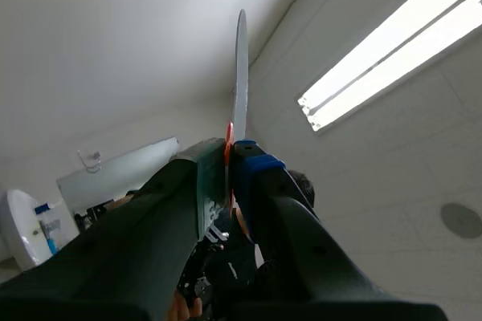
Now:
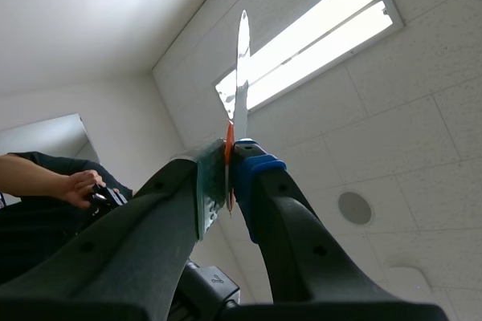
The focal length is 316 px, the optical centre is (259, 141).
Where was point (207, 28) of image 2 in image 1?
[286, 45]
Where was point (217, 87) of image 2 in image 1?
[299, 100]
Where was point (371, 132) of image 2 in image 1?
[476, 136]
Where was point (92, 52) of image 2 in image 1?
[184, 81]
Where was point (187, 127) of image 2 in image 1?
[272, 141]
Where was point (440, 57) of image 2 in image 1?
out of view
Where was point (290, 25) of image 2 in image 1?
[372, 32]
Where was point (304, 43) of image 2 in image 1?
[389, 48]
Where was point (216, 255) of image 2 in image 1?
hidden
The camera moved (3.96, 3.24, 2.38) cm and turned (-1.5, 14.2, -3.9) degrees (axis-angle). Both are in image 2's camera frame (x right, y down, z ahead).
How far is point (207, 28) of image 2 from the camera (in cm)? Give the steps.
In image 1: (286, 45)
Lens distortion: small
Without the rotation = (286, 45) rotated by (1.5, -14.2, 3.9) degrees = (214, 35)
Disparity in x = 214 − 207 = 7 px, too small to triangulate
Estimated depth ≈ 191.9 cm
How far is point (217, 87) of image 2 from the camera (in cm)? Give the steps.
In image 1: (299, 100)
Lens distortion: small
Without the rotation = (299, 100) rotated by (1.5, -14.2, 3.9) degrees = (223, 92)
Disparity in x = 223 − 217 = 6 px, too small to triangulate
Estimated depth ≈ 202.4 cm
